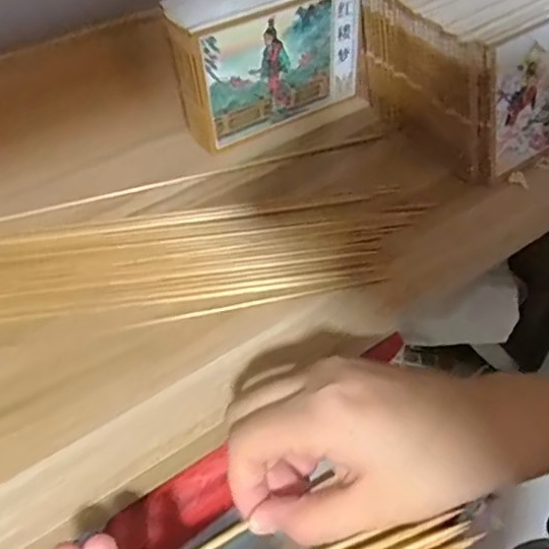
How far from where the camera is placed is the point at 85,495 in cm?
30.4

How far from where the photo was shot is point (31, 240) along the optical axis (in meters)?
0.416

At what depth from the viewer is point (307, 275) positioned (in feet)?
1.244

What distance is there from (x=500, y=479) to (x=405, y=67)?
299mm

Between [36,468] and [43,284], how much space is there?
0.402ft

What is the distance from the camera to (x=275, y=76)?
442mm

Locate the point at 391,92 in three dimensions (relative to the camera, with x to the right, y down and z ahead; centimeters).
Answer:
(9.2, -14.2, 45.0)

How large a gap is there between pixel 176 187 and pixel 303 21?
15.2 centimetres

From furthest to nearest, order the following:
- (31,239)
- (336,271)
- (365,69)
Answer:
1. (365,69)
2. (31,239)
3. (336,271)

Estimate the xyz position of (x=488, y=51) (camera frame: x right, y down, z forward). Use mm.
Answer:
(135, -141, 359)

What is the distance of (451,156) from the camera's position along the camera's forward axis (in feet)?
1.388

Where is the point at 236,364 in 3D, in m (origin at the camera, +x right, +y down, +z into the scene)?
(-0.021, 0.052, 0.343)

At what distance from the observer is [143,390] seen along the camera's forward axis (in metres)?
0.341

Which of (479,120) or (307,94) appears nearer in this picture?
(479,120)

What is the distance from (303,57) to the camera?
0.443 metres

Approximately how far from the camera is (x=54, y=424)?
1.095ft

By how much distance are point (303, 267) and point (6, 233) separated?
0.688 feet

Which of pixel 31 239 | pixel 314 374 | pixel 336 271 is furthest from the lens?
pixel 31 239

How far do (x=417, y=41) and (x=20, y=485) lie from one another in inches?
14.26

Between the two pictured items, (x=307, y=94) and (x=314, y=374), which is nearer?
(x=314, y=374)

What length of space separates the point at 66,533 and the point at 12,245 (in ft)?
0.658

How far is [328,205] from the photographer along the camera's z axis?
1.360ft

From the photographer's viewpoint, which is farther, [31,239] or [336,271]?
[31,239]
